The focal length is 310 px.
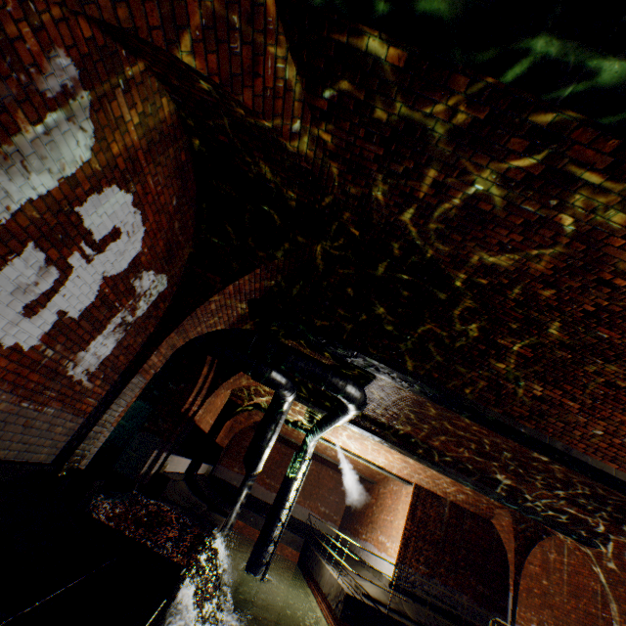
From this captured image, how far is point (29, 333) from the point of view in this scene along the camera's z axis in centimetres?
316

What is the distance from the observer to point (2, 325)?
2857 mm

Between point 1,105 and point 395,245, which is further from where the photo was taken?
point 395,245

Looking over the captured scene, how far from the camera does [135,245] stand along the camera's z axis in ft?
13.2

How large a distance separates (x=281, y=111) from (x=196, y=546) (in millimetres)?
8678

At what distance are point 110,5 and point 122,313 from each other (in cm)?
340

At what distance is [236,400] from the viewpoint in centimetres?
1417

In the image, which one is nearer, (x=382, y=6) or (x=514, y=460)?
(x=382, y=6)

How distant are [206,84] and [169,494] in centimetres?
1051

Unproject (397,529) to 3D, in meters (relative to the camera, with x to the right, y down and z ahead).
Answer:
(3.71, 9.50, 13.73)

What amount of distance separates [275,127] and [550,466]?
913 centimetres

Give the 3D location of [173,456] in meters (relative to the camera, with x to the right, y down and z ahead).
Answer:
(-4.49, 4.62, 10.09)

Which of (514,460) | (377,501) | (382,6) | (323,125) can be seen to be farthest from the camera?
(377,501)

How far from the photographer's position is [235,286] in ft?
18.0

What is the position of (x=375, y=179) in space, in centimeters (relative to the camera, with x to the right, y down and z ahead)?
(67, -144, 337)

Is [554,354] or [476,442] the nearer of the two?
[554,354]

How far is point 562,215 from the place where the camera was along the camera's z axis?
110 inches

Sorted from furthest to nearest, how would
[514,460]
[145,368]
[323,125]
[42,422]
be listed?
[514,460] → [145,368] → [42,422] → [323,125]

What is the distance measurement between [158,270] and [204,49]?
122 inches

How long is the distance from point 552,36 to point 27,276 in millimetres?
4286

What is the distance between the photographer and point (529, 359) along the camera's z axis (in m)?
4.68

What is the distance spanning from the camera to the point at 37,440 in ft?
13.0

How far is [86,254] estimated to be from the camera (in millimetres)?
3381
